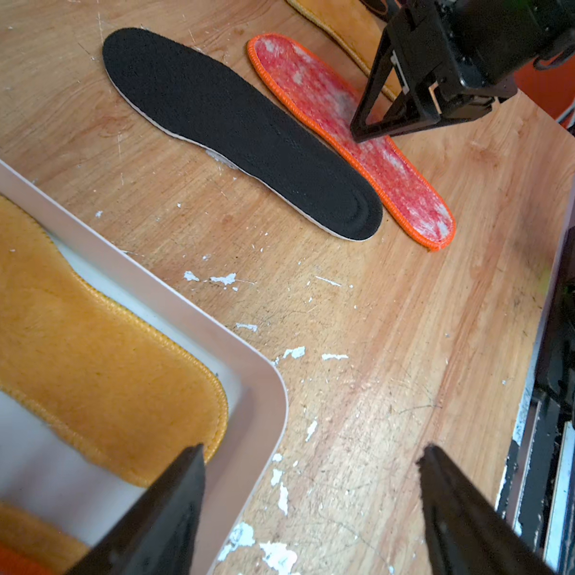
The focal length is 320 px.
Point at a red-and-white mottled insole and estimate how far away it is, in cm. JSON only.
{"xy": [308, 86], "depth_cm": 28.3}
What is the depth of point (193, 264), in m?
0.205
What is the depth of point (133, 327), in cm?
17.4
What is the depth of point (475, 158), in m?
0.340
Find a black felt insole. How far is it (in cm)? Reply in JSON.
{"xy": [189, 94], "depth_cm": 24.1}
